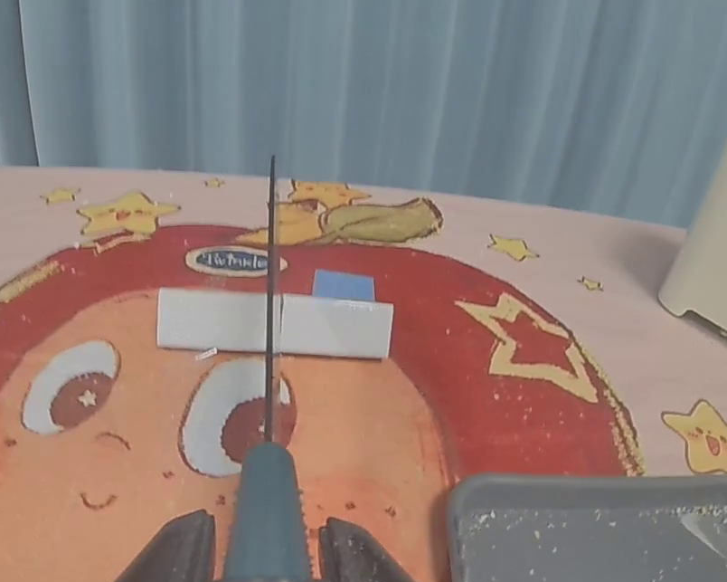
Prompt: what is distance of the spot at pixel 80,515 to the camera
Give it in cm.
Response: 13.8 centimetres.

Prompt: Please report the distance between the lens and the spot at pixel 425,558. Give it in cm.
Response: 15.3 centimetres.

Prompt: Would the spot at pixel 394,13 be farther from the viewpoint than the spot at pixel 677,455?
Response: Yes.

Prompt: how far away is the spot at pixel 231,12 from the camera in this shot
Give it in cm.
Response: The spot at pixel 231,12 sits about 73.9 centimetres away.

